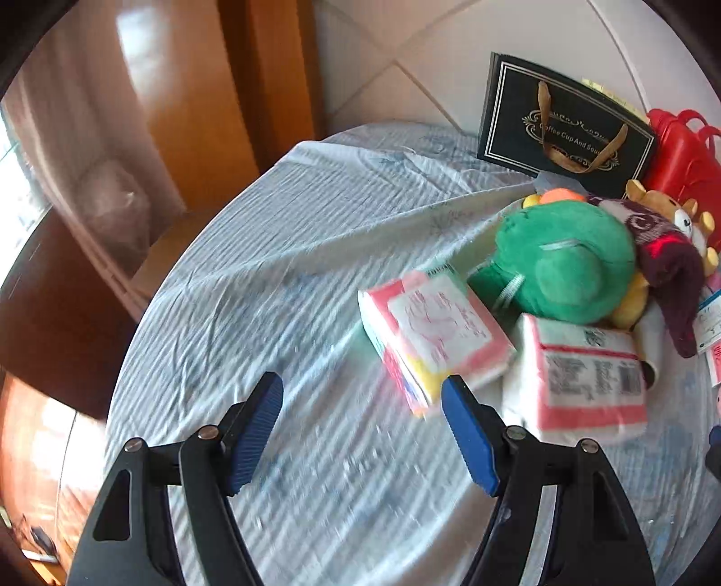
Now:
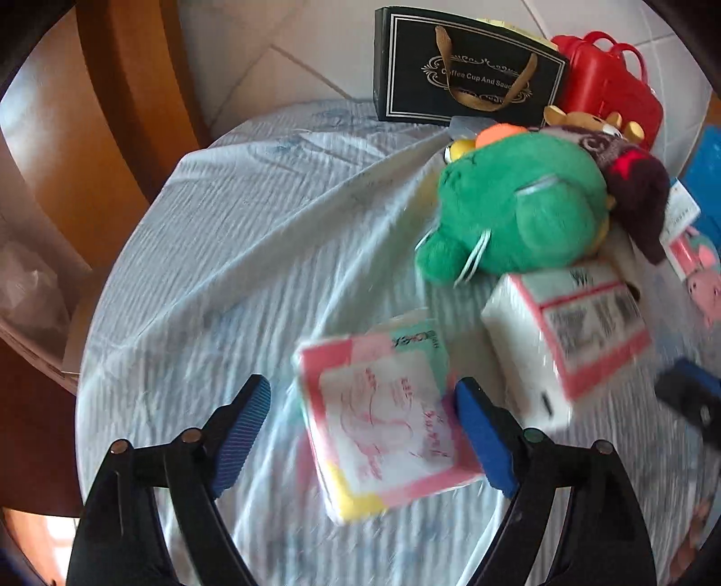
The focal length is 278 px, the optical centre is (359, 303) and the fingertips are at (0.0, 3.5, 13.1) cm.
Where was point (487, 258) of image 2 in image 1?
[520, 298]
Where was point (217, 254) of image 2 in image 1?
[312, 231]
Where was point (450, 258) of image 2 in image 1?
[490, 289]
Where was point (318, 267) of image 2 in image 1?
[387, 267]
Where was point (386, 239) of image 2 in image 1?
[448, 261]
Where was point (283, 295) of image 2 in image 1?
[353, 278]
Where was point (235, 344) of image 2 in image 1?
[304, 302]
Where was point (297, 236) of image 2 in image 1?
[379, 237]
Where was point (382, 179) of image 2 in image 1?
[462, 211]
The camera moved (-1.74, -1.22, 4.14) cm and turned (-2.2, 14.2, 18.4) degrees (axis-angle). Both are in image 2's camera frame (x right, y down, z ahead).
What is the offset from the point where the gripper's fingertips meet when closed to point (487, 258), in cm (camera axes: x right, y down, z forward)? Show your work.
In image 1: (520, 298)
Lens distortion: too large to triangulate
Estimated depth ~ 15.2 cm
Right of the camera ~ 7.6 cm
Down from the camera ~ -2.7 cm
Offset = (right, down, depth) - fingertips = (7.6, -2.7, 15.2) - (0.0, 3.5, 13.1) = (7.6, -6.2, 2.1) cm
Between the fingers? no
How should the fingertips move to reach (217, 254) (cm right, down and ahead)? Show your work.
In image 1: (312, 231)
Lens distortion: too large to triangulate
Estimated depth ~ 20.1 cm
Right of the camera ~ -11.5 cm
Down from the camera ~ -4.0 cm
Offset = (right, down, depth) - fingertips = (-11.5, -4.0, 20.1) - (0.0, 3.5, 13.1) = (-11.5, -7.5, 7.0) cm
Between the fingers? no
